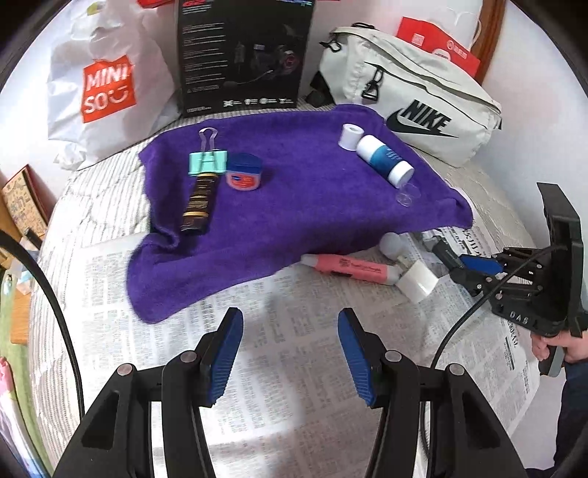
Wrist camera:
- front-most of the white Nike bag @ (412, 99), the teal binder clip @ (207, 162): The teal binder clip.
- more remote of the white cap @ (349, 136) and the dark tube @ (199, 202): The white cap.
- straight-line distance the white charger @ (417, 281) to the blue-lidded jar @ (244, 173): 185 mm.
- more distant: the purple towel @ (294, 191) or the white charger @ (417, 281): The purple towel.
